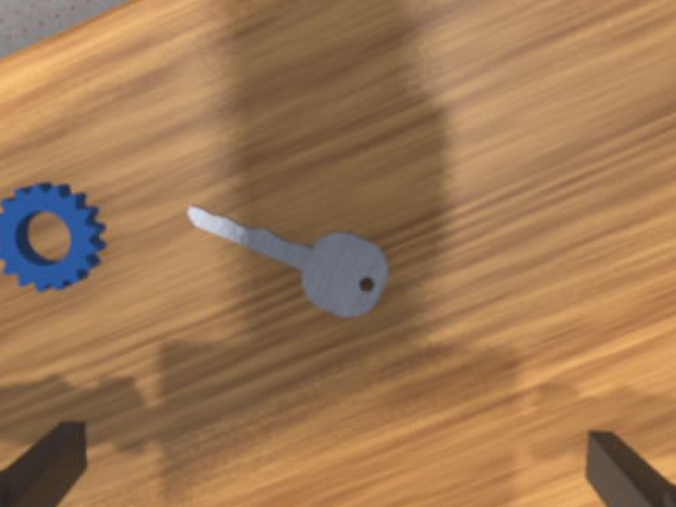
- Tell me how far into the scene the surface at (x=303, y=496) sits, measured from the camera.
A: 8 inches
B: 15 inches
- A
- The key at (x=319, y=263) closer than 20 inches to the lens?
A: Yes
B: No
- A
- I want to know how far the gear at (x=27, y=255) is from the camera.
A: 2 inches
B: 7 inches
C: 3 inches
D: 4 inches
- B
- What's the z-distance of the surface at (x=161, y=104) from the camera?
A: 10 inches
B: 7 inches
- B
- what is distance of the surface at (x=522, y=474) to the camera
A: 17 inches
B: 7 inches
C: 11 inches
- B
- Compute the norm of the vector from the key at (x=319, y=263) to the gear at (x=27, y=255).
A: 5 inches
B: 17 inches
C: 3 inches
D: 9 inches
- C
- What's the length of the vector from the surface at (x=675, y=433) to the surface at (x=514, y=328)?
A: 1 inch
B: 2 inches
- B
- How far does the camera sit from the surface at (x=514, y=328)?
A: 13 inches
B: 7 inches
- B
